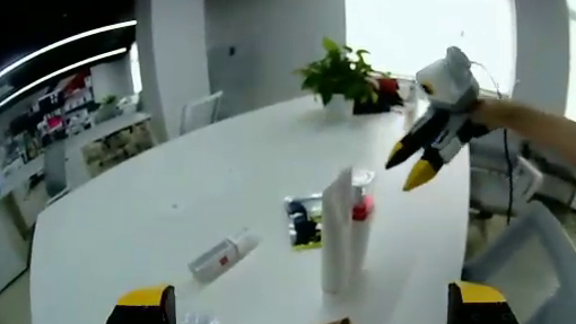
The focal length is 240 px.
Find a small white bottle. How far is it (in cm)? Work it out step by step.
Location: (220, 255)
Endpoints: (216, 243), (232, 266)
Size in pixels = sqrt((232 - 216)^2 + (266 - 243)^2) = 28 px
Actual size: about 4.3 cm
Depth = focal length * actual size / size in pixels = 240 * 4.3 / 28 = 36.9 cm
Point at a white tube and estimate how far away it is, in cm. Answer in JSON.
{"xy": [336, 233], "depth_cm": 22.3}
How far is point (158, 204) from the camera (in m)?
0.523
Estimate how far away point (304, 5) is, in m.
2.060
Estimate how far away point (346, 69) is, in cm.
94.6
